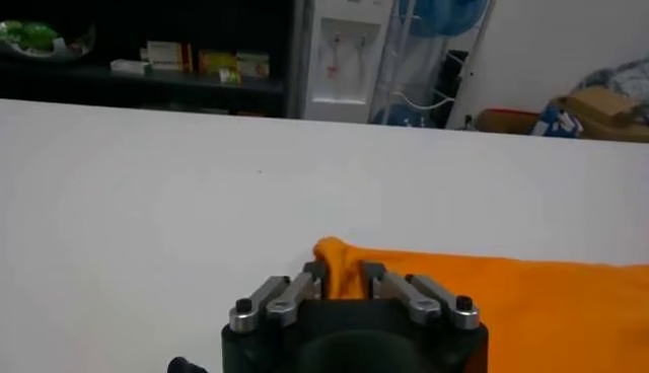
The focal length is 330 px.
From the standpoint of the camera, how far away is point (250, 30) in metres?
1.530

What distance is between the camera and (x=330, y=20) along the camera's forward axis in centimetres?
124.7

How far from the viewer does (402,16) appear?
1.489 metres

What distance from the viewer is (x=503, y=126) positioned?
6.396 ft

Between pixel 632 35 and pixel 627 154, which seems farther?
pixel 632 35

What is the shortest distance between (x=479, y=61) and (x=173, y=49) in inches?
61.48

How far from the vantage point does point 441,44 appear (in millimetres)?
1682

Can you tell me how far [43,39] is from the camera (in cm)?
119.5

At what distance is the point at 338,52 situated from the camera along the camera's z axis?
4.380 ft

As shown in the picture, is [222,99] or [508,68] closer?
[222,99]

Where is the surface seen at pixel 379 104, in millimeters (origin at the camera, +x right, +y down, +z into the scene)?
(265, -429, 1690)

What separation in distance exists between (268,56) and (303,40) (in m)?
0.264

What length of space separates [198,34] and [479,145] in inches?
58.53

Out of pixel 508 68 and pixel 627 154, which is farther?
pixel 508 68

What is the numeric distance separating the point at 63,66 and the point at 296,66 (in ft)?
2.968

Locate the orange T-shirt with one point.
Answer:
[507,299]

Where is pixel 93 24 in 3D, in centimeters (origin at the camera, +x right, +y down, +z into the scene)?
(-100.1, -70.5, 141.1)

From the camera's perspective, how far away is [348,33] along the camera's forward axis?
1293mm
